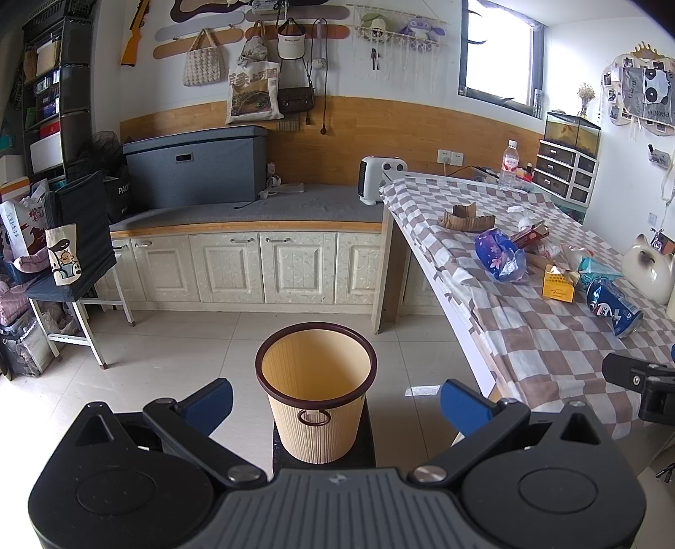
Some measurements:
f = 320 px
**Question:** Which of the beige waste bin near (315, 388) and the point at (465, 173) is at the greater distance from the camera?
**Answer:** Looks like the point at (465, 173).

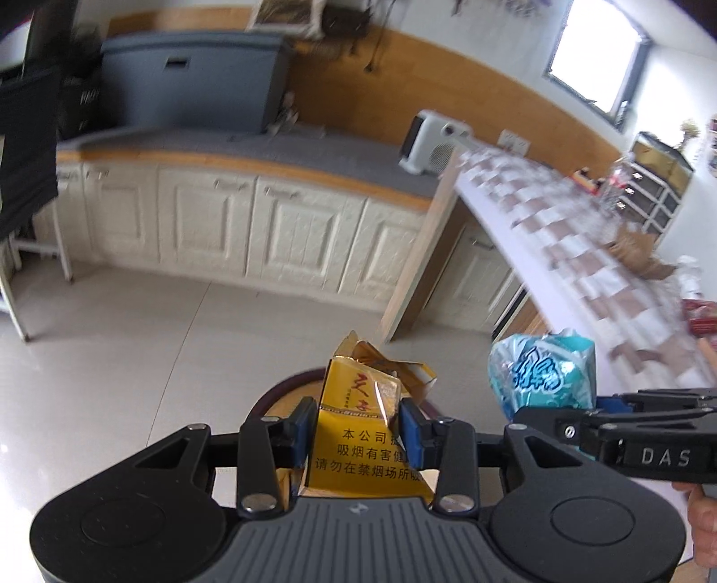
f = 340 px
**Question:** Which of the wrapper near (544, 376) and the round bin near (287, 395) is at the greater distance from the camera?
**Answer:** Looks like the round bin.

